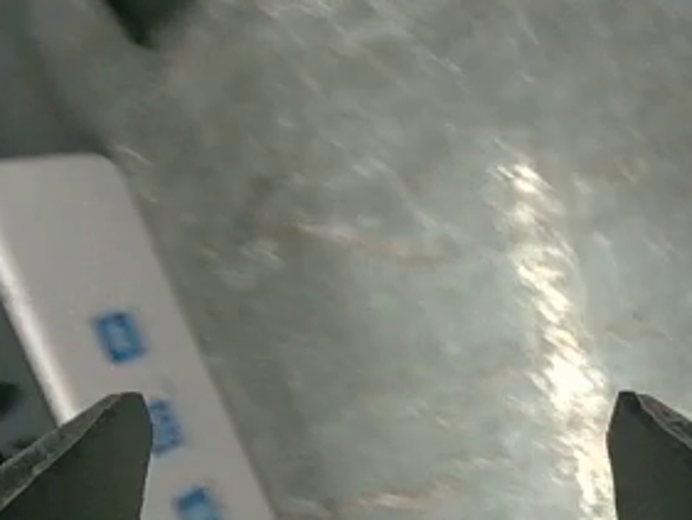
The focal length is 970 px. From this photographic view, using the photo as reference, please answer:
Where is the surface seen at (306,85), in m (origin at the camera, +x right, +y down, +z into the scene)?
(-0.011, -0.051, 0.284)

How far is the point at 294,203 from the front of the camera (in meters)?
0.293

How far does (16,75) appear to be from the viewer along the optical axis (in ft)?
1.121

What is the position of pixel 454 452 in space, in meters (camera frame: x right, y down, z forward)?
(0.032, 0.057, 0.281)

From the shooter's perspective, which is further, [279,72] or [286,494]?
[286,494]

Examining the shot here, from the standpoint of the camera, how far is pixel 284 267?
300mm

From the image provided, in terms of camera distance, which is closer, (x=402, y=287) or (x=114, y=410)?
(x=114, y=410)

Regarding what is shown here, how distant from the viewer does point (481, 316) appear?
0.269 m

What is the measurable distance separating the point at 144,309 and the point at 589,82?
15.4cm

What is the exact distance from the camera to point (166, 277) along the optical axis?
322mm

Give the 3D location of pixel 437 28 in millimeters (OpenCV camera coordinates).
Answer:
(25, -62, 260)

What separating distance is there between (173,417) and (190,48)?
11.4 cm

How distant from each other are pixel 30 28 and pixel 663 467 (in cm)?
28.1

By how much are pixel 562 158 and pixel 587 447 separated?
0.079 metres

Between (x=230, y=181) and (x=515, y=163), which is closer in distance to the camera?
(x=515, y=163)

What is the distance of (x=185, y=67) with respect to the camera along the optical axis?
304 mm

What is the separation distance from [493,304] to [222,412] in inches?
4.09

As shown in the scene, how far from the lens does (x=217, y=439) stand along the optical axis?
0.312 metres

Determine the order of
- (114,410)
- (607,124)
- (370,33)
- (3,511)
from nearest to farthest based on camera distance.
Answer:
(3,511) < (114,410) < (607,124) < (370,33)

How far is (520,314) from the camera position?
0.861 ft

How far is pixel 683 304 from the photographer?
24.0cm

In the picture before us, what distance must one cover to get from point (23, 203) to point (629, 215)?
0.565ft

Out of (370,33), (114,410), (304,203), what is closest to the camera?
(114,410)
